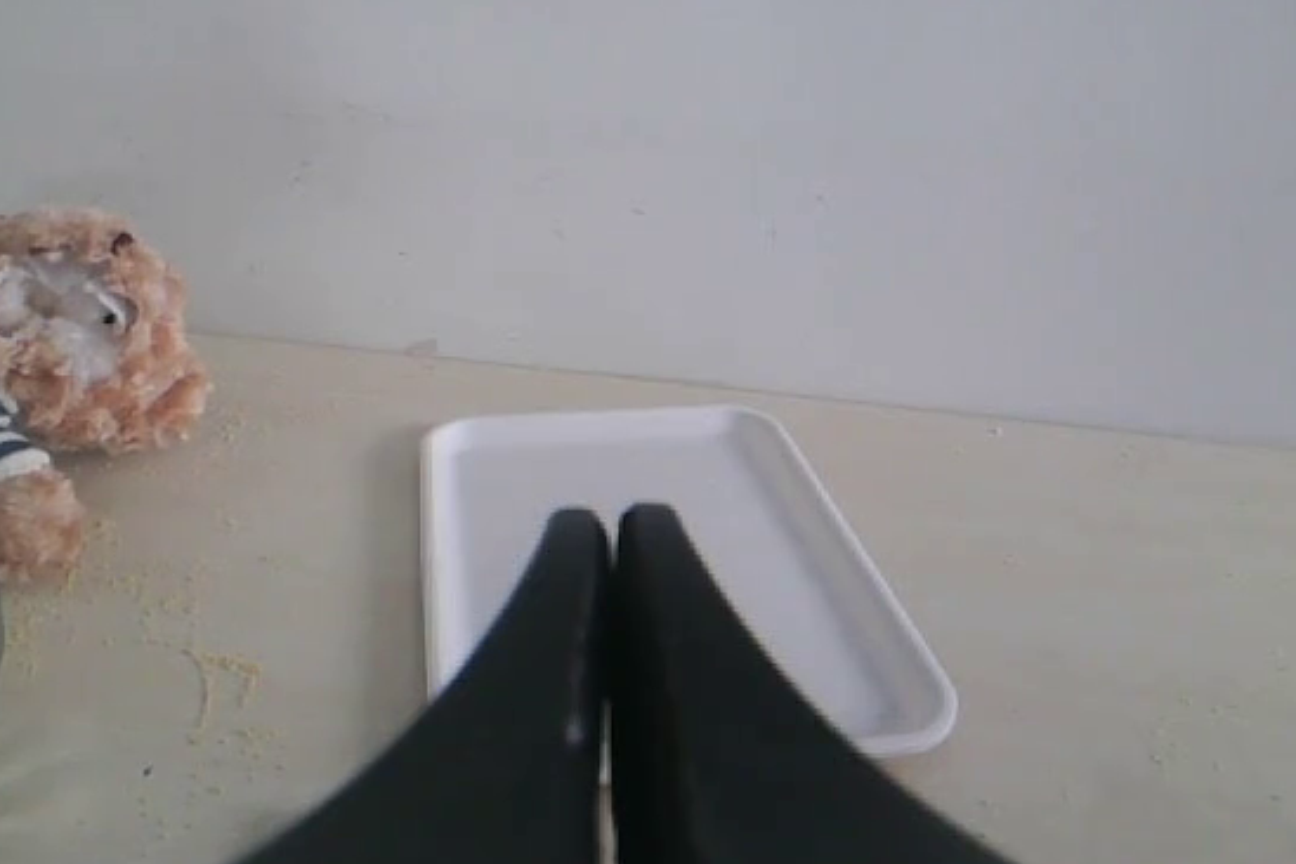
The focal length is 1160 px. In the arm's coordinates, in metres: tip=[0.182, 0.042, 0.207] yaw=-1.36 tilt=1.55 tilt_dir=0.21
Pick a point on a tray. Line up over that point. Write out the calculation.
Tray: at (758, 551)
Where the gripper would land: below the picture
Gap right in the picture ≈ 0.076 m
Gap up in the picture ≈ 0.360 m
Picture right, in the arm's axes = (cos(yaw), sin(yaw)) = (cos(-1.36), sin(-1.36)) = (0.209, -0.978)
Picture up, in the arm's axes = (-sin(yaw), cos(yaw)) = (0.978, 0.209)
Move = gap right × picture right + gap up × picture up = 0.076 × (0.209, -0.978) + 0.360 × (0.978, 0.209) = (0.368, 0.001) m
Goal = tip + move = (0.182, 0.042) + (0.368, 0.001) = (0.550, 0.043) m
Distance to move = √(0.368² + 0.001²) = 0.368 m
Lined up before moving (within 0.02 m)? 0.368 ≥ 0.02, so no
